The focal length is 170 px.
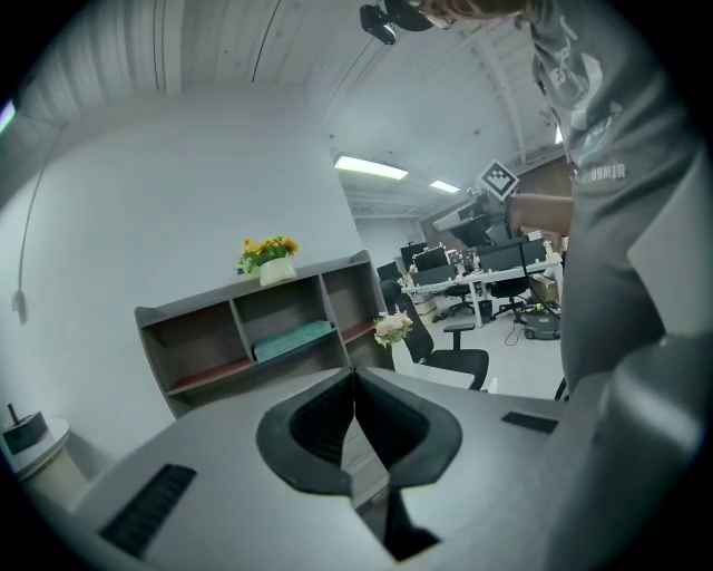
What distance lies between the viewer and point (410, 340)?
1223 mm

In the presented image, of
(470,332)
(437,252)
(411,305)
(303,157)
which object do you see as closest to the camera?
(303,157)

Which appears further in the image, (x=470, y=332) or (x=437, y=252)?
(x=437, y=252)

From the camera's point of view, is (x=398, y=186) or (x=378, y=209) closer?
(x=398, y=186)

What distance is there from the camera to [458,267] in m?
2.218

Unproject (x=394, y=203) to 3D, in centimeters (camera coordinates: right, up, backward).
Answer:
(95.3, 191.9, -362.2)

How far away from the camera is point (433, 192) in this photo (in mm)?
3683

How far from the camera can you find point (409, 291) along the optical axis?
297.3 cm

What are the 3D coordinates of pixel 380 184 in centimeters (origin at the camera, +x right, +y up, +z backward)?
(49.7, 189.7, -284.7)

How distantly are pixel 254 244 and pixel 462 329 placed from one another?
1.339 metres

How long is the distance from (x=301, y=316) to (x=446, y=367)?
1049 mm

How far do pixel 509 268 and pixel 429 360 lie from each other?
1.588m

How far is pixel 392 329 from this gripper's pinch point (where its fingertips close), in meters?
0.481

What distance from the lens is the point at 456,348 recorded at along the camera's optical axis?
115.7cm

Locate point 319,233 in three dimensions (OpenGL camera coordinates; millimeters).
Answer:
(-162, 245, -757)

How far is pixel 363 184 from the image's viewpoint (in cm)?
271.9

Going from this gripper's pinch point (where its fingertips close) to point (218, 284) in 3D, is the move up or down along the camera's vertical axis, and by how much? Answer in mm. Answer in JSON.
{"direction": "up", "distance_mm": 58}

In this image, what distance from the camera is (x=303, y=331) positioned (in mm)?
516

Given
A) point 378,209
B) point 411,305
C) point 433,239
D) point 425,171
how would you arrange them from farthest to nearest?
1. point 433,239
2. point 378,209
3. point 425,171
4. point 411,305

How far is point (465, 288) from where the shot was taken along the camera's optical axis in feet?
8.584

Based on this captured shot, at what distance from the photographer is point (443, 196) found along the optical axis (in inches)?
160.37

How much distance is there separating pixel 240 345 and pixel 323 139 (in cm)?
122.3

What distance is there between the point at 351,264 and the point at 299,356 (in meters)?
0.425

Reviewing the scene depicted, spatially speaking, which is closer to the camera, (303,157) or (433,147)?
(303,157)

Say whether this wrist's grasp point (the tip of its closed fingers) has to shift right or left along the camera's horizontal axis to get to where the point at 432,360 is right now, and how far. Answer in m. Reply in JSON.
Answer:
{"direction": "right", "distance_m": 0.605}

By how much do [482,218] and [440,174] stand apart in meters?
3.806

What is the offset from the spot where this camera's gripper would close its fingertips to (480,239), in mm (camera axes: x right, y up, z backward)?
(269, 156, -200)
